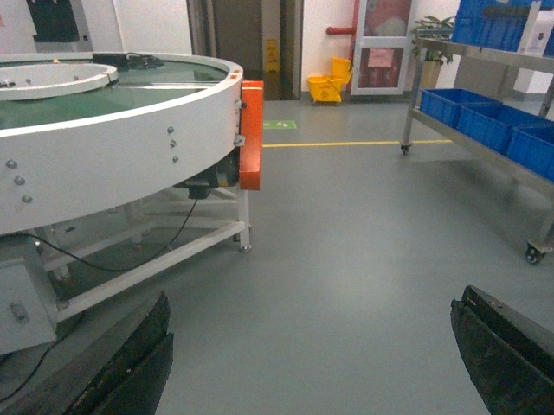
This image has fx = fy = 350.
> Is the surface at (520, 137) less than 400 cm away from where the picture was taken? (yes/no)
Yes.
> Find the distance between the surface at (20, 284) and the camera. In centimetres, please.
Maybe 98.4 cm.
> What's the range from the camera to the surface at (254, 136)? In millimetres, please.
Estimated at 1393 mm.
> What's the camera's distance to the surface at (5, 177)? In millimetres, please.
Its depth is about 792 mm.
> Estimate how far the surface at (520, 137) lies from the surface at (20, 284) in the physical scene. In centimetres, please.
Somewhere around 221.4 cm.
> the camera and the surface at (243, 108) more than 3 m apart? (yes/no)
No.
